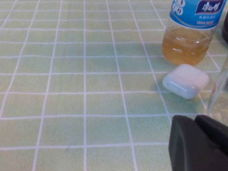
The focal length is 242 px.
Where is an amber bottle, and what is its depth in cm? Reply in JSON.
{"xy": [189, 27], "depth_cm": 31.1}
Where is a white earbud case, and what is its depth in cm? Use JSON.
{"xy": [186, 81], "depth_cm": 29.9}
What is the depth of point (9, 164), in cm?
23.4
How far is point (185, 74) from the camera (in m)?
0.309
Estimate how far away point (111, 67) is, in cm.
35.0
